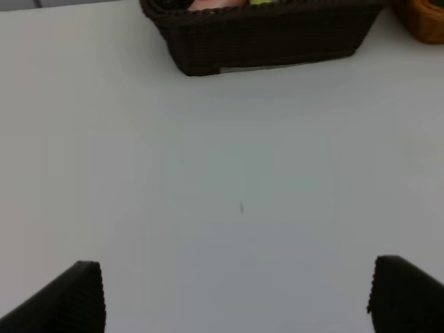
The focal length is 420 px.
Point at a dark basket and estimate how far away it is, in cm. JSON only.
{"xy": [264, 42], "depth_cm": 49.5}
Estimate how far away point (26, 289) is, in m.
0.37
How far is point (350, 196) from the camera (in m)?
0.43
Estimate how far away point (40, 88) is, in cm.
51.1
